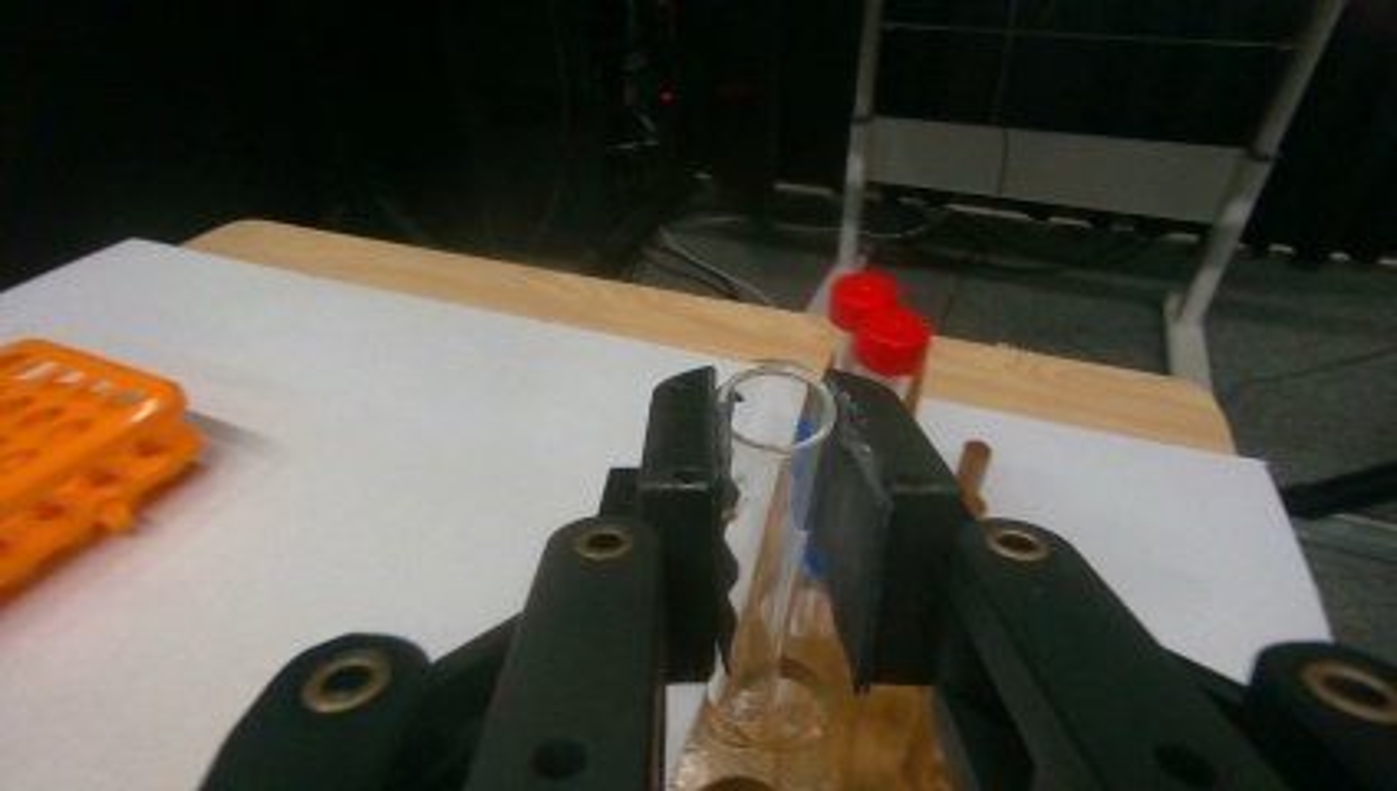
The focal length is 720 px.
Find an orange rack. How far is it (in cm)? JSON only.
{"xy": [100, 439], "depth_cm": 30.6}
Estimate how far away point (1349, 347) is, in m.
1.505
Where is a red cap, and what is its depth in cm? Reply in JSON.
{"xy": [894, 331], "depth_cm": 20.1}
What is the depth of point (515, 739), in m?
0.049
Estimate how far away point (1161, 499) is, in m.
0.323
